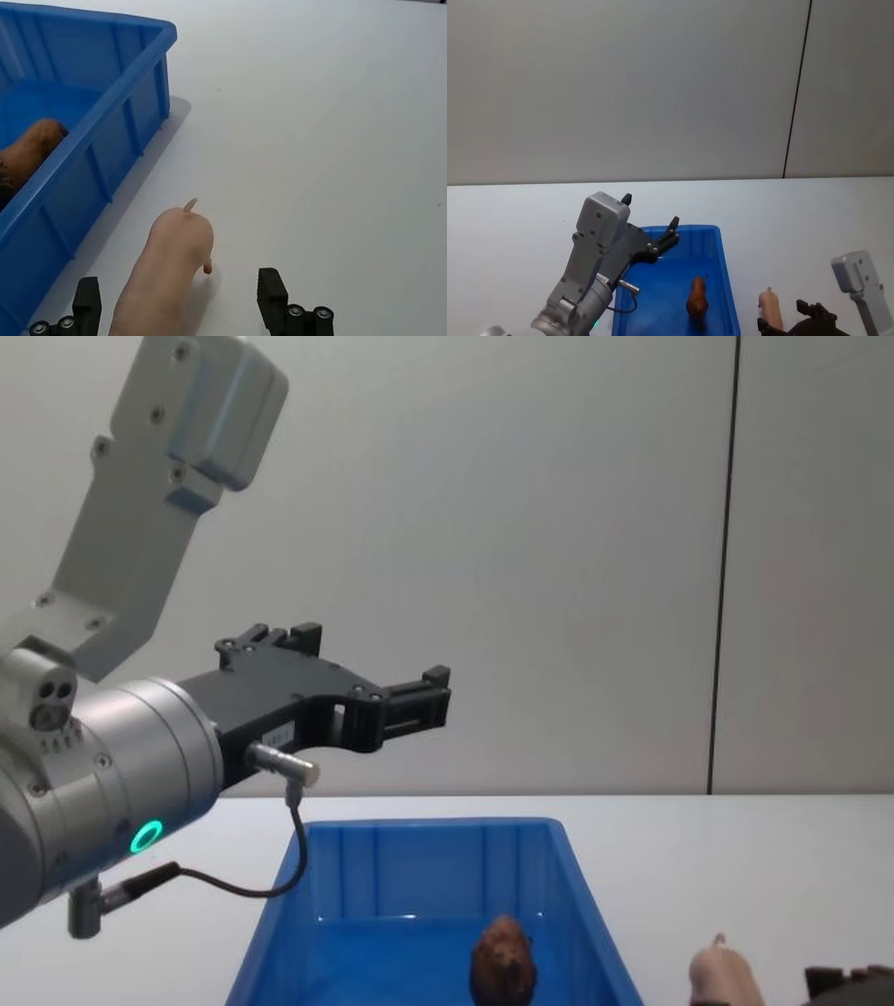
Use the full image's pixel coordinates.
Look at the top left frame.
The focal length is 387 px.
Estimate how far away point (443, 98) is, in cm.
30.0
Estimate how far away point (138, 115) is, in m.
0.272
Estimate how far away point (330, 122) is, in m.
0.299
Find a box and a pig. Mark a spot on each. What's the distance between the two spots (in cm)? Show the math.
Box: pixel (150, 30), depth ≈ 28.0 cm
Pig: pixel (157, 288), depth ≈ 17.5 cm
Difference in the image plane ≈ 16.0 cm
Depth difference = 28.0 - 17.5 = 10.5 cm
Total distance = sqrt(difference in the image plane^2 + depth difference^2) = sqrt(16.0^2 + 10.5^2) = 19.1 cm
